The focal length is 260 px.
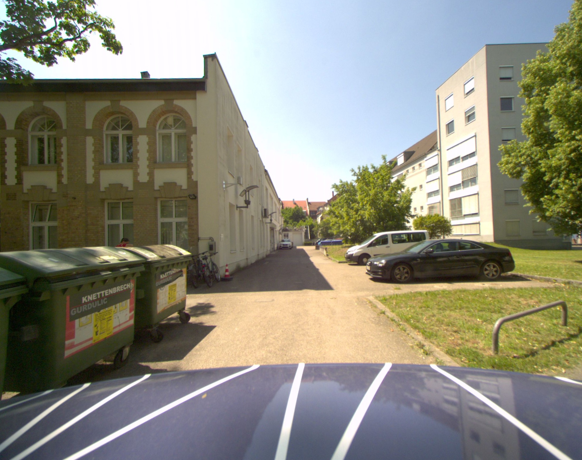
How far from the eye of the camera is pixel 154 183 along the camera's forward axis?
10287 millimetres

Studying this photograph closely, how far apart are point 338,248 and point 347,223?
10.4ft

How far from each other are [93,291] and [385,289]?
701cm

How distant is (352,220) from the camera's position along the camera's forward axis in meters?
21.4

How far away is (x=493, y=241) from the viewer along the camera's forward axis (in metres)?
24.2

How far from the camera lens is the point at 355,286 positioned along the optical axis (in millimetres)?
8291

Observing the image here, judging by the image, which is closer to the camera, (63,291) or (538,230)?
(63,291)

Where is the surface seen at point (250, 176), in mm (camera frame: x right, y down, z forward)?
(-2839, -3808, 18645)

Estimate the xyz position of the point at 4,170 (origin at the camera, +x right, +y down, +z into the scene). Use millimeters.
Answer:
(-10942, -2252, 10397)

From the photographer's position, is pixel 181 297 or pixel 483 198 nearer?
pixel 181 297

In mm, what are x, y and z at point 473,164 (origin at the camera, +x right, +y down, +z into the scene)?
(19330, -6853, 26454)

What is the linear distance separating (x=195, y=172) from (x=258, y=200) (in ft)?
32.6

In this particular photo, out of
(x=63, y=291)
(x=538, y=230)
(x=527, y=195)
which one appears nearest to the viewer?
(x=63, y=291)

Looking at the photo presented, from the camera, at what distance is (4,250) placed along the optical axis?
10305 mm

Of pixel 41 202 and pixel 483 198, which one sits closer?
pixel 41 202

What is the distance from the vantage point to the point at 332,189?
24.9 metres

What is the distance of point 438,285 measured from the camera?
7.90m

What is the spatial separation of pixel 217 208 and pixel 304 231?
56.6 metres

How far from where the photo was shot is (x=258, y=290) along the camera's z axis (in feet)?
27.3

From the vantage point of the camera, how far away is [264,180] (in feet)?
81.1

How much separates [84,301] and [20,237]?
11411 millimetres

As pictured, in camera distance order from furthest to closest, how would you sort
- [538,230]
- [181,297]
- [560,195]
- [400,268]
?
[538,230] → [560,195] → [400,268] → [181,297]

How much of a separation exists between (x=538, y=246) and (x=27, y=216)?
37064mm
